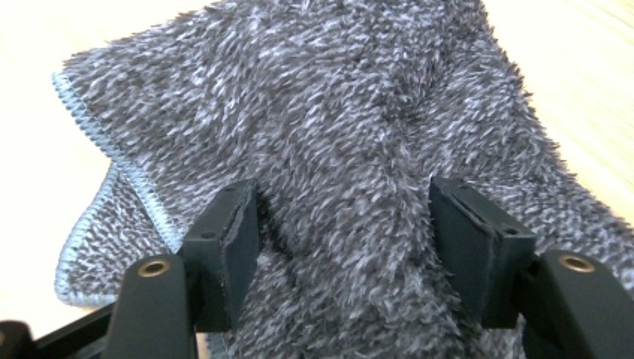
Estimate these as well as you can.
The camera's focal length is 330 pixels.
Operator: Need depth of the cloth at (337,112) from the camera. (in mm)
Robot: 105 mm
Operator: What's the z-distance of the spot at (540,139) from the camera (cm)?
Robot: 12 cm
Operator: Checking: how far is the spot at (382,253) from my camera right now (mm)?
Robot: 88 mm
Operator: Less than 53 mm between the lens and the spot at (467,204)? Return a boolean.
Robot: false
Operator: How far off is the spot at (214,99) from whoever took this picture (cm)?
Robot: 12 cm
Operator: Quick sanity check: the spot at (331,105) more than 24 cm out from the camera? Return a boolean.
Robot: false
